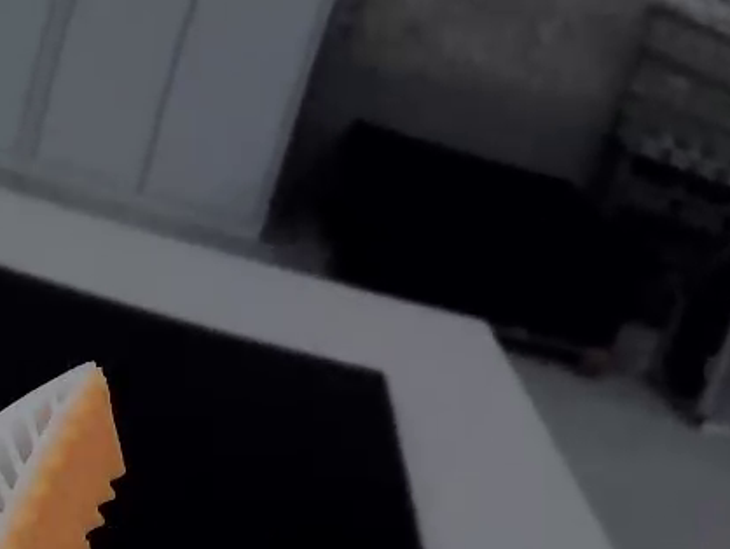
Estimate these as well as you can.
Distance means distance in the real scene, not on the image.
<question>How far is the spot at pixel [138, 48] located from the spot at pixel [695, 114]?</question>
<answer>149 centimeters</answer>
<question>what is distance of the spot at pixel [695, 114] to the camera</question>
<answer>248 centimeters</answer>
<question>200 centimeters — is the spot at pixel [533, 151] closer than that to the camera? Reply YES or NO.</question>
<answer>NO</answer>
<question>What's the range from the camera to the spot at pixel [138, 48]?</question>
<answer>235 centimeters</answer>
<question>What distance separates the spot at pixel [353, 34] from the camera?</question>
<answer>239 centimeters</answer>
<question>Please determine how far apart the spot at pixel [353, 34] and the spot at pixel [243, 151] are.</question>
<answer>41 centimeters</answer>
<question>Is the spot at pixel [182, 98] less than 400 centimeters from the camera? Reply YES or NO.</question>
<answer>YES</answer>
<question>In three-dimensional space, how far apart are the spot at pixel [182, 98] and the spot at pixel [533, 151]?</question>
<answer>93 centimeters</answer>
